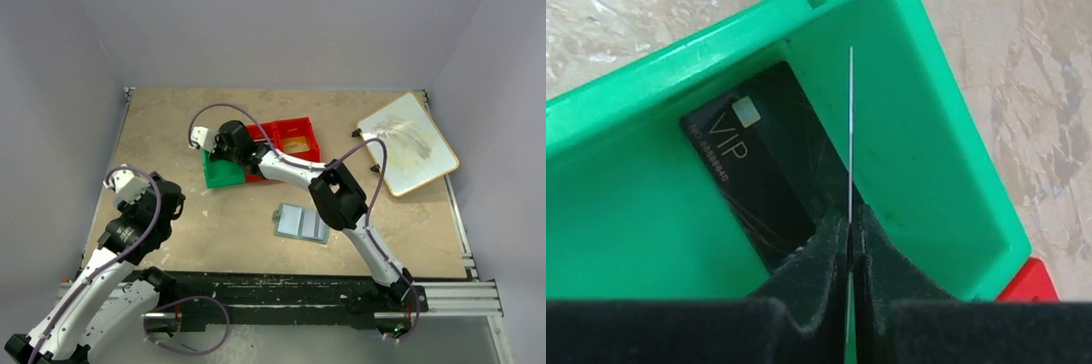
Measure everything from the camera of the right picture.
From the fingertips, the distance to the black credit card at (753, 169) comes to 60 mm.
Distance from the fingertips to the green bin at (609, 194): 88 mm.
